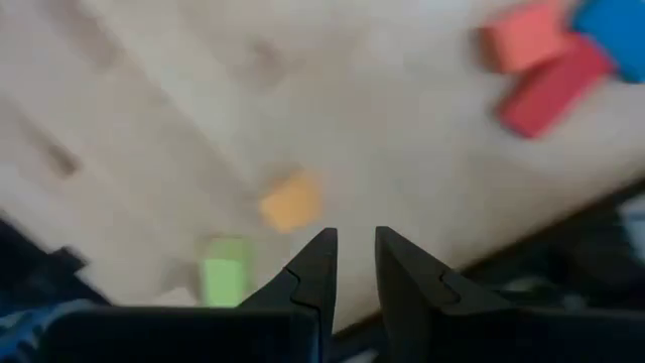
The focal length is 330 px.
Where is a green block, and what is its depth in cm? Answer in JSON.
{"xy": [224, 279], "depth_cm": 25.3}
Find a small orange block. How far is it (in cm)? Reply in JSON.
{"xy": [290, 203], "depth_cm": 22.0}
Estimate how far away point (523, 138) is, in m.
0.221
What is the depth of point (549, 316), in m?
0.036
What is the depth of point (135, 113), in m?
0.229
